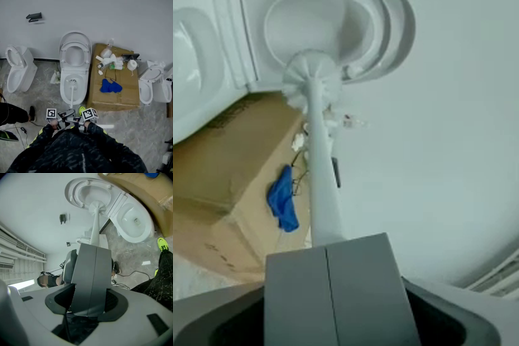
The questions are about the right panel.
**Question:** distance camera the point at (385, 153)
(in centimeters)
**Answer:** Depth: 104.5 cm.

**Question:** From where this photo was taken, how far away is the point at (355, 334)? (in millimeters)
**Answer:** Close to 63 mm.

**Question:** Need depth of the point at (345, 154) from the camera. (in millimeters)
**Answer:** Looks like 1082 mm.

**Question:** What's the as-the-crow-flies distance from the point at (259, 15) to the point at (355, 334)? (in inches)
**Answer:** Straight line: 29.3 in.

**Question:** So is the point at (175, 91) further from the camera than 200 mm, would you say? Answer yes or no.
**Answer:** yes

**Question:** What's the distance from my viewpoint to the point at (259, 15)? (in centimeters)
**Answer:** Close to 47.3 cm.

